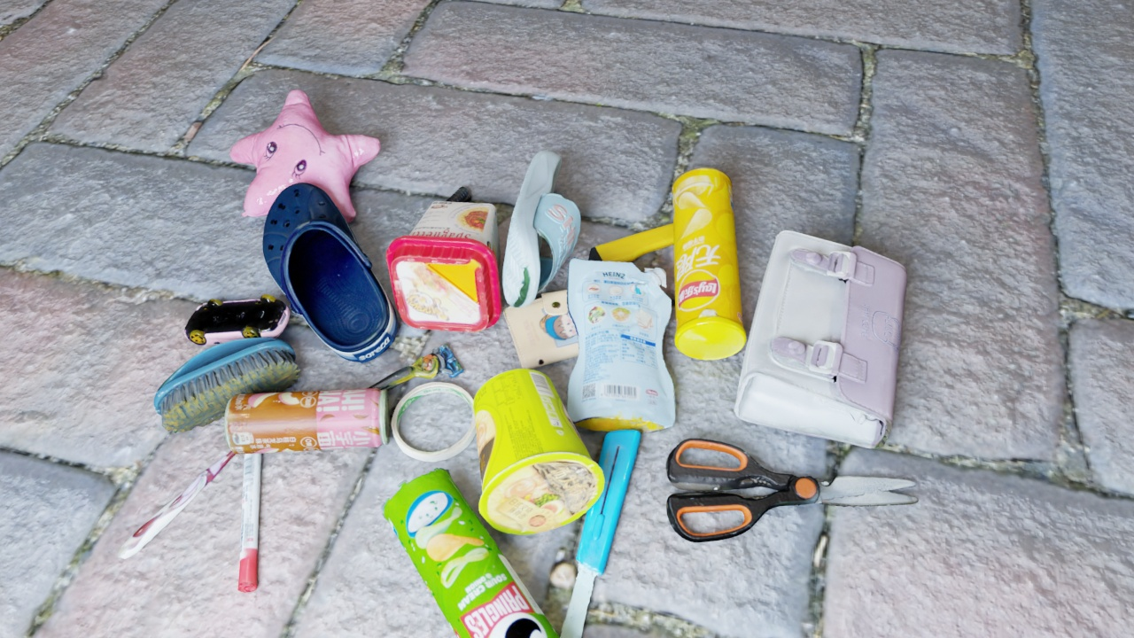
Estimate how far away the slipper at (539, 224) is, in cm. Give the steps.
Edges: (559, 155), (509, 306)
Physical size parallel to the image plane ≈ 17.8 cm
Size in the image = √((559 − 509)² + (306 − 155)²) = 159 px
Focal length ≈ 810 px
Distance from the camera = focal length × physical size / size in the image = 810 × 17.8 / 159 = 90.7 cm
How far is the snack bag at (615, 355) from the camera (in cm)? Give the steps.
Edges: (622, 262), (620, 429)
Physical size parallel to the image plane ≈ 17.0 cm
Size in the image = √((622 − 620)² + (429 − 262)²) = 167 px
Distance from the camera = focal length × physical size / size in the image = 810 × 17.0 / 167 = 82.5 cm
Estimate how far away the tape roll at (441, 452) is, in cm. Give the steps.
Edges: (390, 425), (474, 425)
Physical size parallel to the image plane ≈ 8.4 cm
Size in the image = 474 − 390 = 84 px
Distance from the camera = focal length × physical size / size in the image = 810 × 8.4 / 84 = 81.0 cm
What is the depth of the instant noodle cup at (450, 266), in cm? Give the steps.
Edges: (443, 200), (443, 330)
Physical size parallel to the image plane ≈ 14.1 cm
Size in the image = 330 − 200 = 130 px
Distance from the camera = focal length × physical size / size in the image = 810 × 14.1 / 130 = 87.9 cm
